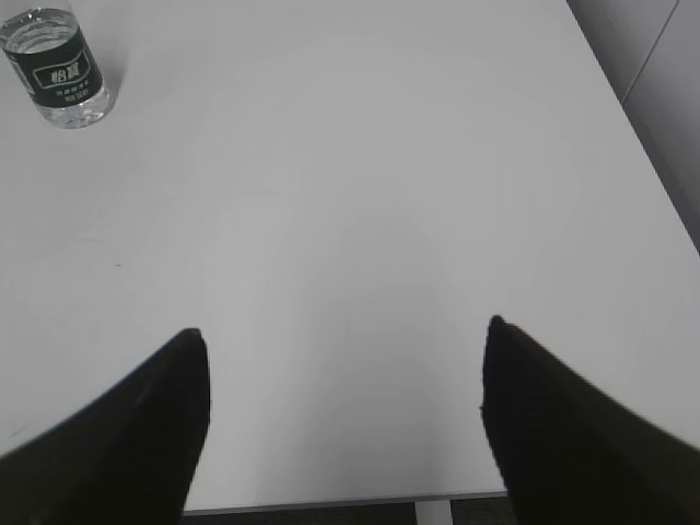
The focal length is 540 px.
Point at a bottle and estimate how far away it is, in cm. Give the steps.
Location: (57, 68)
Edges: (20, 80), (87, 43)
Size in the image = √((87 - 20)² + (80 - 43)²) = 77 px
Physical size ≈ 6.0 cm
Distance from the camera = focal length × physical size / size in the image = 540 × 6.0 / 77 = 42.1 cm
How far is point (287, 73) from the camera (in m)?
0.52
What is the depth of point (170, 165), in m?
0.45
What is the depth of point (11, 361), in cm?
34.4
